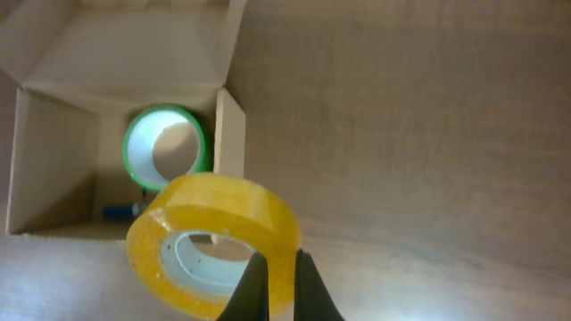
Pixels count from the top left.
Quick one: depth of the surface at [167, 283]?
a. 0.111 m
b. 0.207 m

a

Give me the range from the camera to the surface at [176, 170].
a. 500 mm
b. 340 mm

b

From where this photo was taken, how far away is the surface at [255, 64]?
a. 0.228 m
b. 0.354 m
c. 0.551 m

b

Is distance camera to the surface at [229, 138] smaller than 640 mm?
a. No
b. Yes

b

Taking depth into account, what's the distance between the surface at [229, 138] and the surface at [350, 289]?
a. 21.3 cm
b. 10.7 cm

a

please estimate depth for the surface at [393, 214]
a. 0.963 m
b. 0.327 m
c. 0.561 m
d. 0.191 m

b

